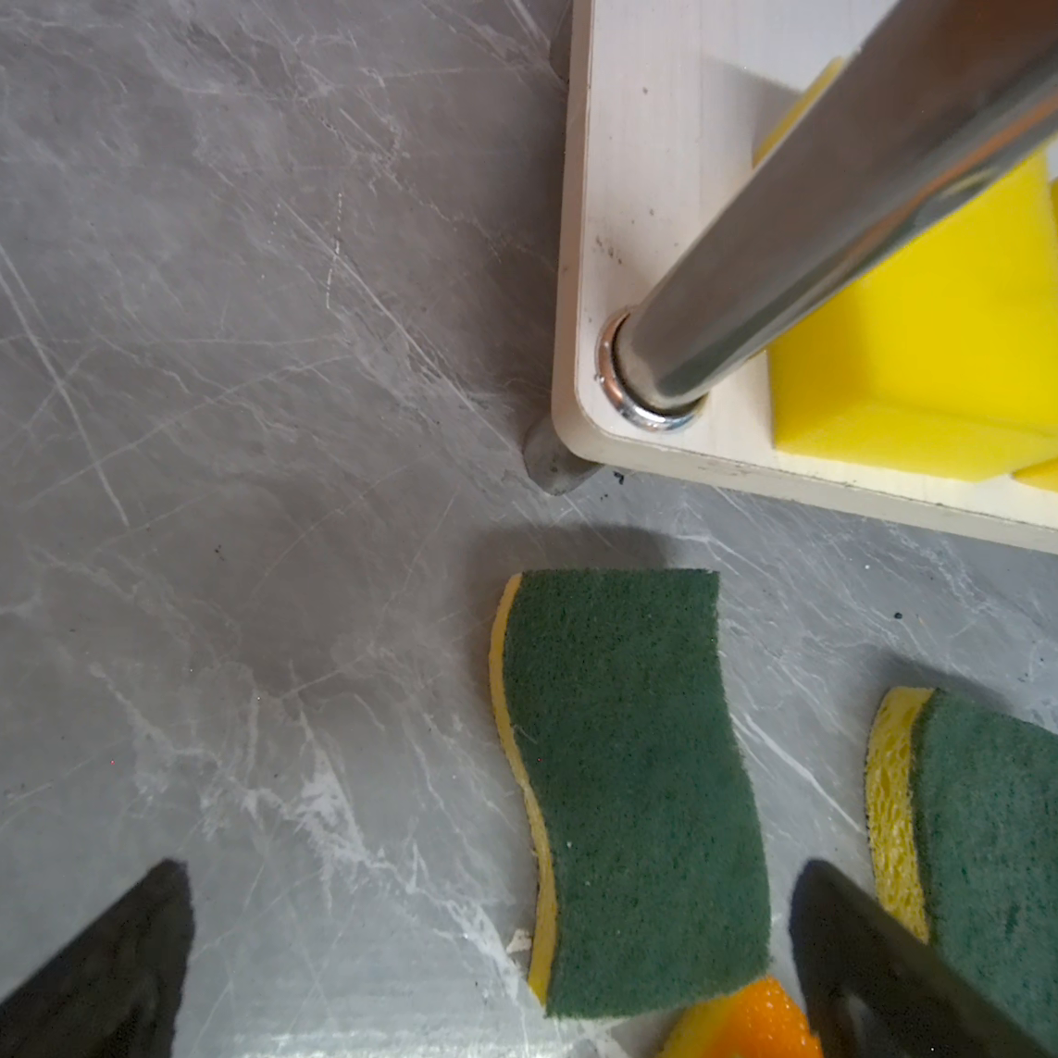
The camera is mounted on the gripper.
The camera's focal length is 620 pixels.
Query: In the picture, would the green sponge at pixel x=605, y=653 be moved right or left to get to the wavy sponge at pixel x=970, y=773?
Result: right
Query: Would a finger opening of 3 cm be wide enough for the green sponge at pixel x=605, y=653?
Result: Nope
